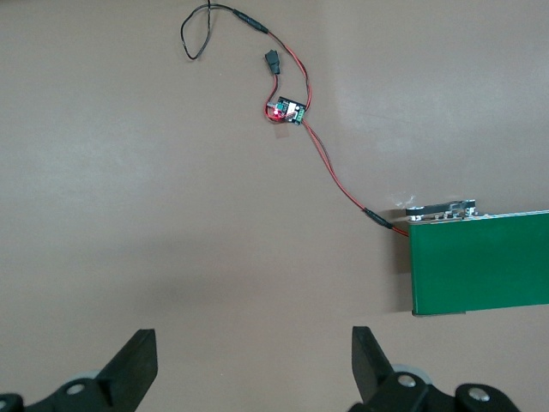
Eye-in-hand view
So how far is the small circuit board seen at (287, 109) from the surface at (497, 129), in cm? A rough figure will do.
36 centimeters

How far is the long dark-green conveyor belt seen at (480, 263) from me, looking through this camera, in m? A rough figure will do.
0.52 meters

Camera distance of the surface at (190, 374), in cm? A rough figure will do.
63 centimeters

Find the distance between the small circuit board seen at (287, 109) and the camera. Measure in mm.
565 millimeters

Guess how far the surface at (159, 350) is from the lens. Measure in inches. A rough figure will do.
25 inches

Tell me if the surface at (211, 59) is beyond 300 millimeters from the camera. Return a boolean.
true

